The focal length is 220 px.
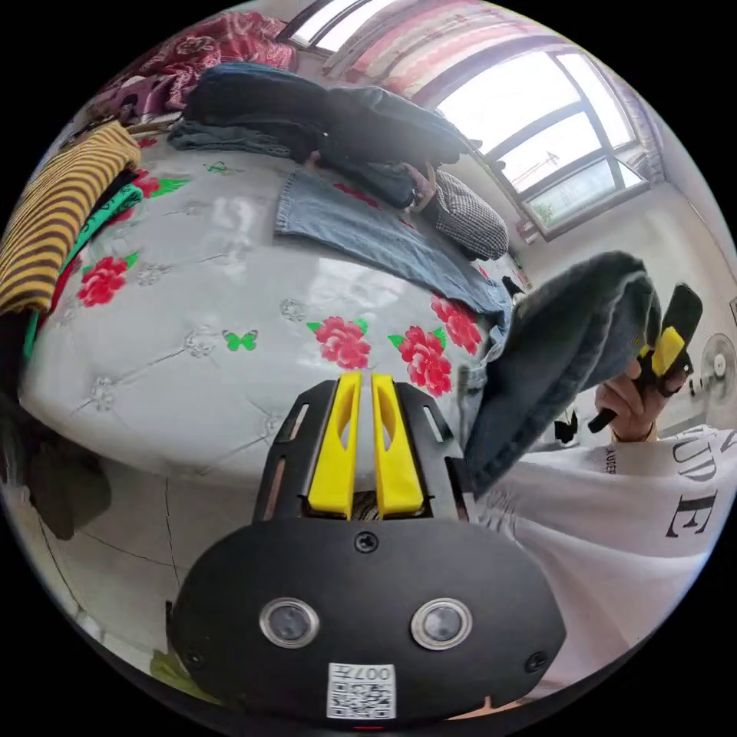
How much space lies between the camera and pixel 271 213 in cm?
27.6

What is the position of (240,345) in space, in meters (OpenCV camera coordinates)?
(-0.138, -0.033, 0.205)

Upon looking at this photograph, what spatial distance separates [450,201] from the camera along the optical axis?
0.518m

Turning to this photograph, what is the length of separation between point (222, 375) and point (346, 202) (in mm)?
461

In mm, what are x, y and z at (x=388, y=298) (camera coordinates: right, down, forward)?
(31, -138, 369)

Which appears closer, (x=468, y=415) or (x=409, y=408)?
(x=409, y=408)

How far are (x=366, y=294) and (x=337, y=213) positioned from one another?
210mm

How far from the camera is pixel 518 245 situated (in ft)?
5.901

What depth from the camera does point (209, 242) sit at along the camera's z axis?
0.678 feet

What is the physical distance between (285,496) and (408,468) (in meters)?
0.043

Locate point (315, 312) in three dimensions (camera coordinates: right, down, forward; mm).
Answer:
(-73, -84, 275)

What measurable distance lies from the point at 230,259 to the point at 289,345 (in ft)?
0.471

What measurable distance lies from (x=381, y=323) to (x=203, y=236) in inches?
11.82

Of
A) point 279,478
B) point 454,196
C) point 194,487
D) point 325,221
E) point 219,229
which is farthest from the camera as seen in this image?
point 454,196

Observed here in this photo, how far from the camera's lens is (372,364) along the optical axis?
303 mm

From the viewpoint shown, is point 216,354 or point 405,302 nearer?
point 216,354

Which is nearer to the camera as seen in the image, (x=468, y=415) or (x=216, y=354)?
(x=216, y=354)

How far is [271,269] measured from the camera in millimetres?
253

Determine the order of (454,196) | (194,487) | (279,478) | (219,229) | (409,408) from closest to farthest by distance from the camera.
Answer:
(279,478), (409,408), (194,487), (219,229), (454,196)

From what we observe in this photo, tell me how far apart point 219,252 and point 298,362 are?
0.187m

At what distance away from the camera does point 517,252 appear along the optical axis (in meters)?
1.882

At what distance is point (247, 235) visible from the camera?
0.243 meters

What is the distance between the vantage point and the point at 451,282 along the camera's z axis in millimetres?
547
